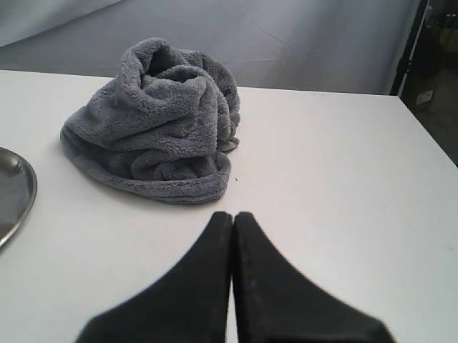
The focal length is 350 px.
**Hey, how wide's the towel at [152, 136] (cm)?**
19.5 centimetres

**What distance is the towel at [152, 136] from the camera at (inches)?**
15.0 inches

